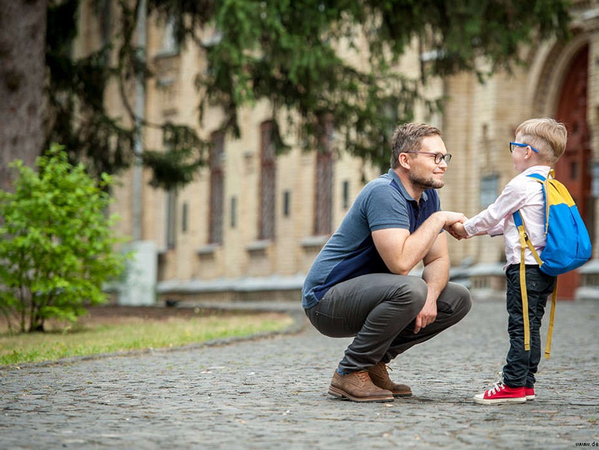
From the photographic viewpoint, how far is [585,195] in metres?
35.5

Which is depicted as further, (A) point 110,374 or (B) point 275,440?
(A) point 110,374

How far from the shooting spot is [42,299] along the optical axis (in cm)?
2006

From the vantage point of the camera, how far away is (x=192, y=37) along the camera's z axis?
29500 millimetres

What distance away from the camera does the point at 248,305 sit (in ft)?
129

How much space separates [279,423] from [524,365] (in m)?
1.74

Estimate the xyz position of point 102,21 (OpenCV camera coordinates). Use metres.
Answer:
(-3.21, -3.31, 30.48)

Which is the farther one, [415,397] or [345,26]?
[345,26]

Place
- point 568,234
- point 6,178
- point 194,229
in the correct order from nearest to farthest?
point 568,234 → point 6,178 → point 194,229

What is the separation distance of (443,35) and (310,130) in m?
2.85

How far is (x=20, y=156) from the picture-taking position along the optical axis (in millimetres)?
25224

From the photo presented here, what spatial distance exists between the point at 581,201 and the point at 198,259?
22.6 meters

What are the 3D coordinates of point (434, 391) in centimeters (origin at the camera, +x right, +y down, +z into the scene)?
(81, 100, 1123)

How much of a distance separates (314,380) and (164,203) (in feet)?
154

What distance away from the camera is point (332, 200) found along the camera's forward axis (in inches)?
1812

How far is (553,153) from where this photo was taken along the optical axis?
10298 millimetres

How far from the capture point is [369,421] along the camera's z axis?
29.8ft

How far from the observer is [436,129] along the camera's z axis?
34.2ft

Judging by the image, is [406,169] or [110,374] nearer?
[406,169]

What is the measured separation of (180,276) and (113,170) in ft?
87.4

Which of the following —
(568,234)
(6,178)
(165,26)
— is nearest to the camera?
(568,234)

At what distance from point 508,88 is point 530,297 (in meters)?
28.4

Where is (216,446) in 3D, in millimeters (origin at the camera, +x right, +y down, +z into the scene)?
(-352, 933, 7894)
